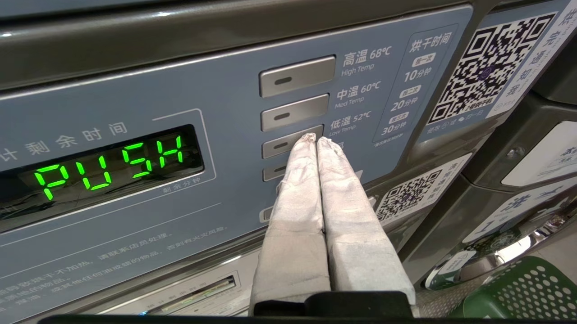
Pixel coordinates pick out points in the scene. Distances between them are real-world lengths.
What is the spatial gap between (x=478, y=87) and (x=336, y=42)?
134 millimetres

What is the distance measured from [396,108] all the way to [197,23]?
0.313ft

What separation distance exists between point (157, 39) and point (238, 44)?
0.02 metres

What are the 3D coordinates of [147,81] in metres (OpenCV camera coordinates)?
(-0.033, -0.020, 0.069)

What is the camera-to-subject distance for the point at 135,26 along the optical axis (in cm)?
6.0

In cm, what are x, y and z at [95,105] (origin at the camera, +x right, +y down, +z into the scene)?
(-4.4, -1.4, 6.8)

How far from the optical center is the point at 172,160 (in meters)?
0.08

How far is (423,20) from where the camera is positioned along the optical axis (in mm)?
99

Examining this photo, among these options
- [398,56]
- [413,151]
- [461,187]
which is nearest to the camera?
[398,56]

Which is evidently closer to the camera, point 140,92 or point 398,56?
point 140,92

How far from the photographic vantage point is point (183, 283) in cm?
16.1

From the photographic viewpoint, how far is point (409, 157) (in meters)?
0.19

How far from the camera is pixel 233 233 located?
0.14 m

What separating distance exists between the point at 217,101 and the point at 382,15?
0.06 m

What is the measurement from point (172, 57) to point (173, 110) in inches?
0.58

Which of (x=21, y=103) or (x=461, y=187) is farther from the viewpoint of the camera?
(x=461, y=187)

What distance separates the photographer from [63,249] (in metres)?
0.09

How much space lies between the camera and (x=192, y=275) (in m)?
0.16

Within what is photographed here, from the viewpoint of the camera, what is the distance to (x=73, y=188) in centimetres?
7.5

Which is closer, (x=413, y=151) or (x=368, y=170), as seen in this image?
(x=368, y=170)

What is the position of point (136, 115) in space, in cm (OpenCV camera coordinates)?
(-3.8, -1.3, 7.4)

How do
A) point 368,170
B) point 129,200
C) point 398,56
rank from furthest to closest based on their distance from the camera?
point 368,170 → point 398,56 → point 129,200

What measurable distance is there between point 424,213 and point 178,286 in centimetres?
27.5
